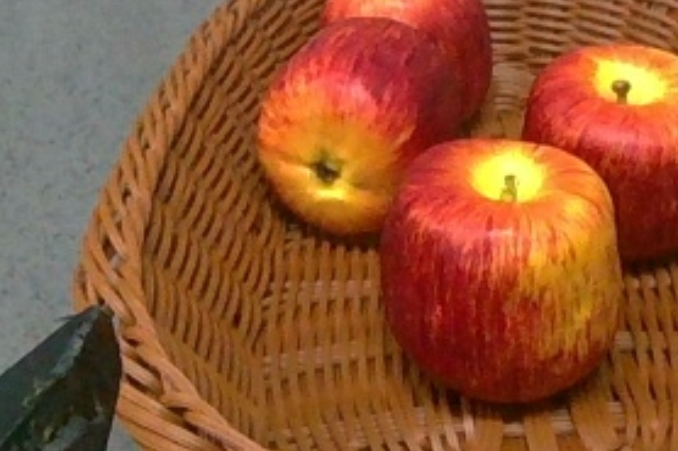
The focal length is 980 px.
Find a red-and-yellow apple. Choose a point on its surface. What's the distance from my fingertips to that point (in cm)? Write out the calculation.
Where the fingertips would meet: pixel (509, 324), depth ≈ 10.2 cm
Red-and-yellow apple: pixel (367, 93), depth ≈ 30.9 cm
Ahead = object depth − fingertip depth = 30.9 − 10.2 = 20.7 cm
Right of the fingertips ≈ -2.7 cm
Down from the fingertips ≈ -2.9 cm
Straight-line distance = √(ahead² + right² + down²) = √(20.7² + (-2.7)² + (-2.9)²) = 21.1 cm
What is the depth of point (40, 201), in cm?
37.5
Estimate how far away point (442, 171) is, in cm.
26.5
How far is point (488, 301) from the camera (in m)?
0.241
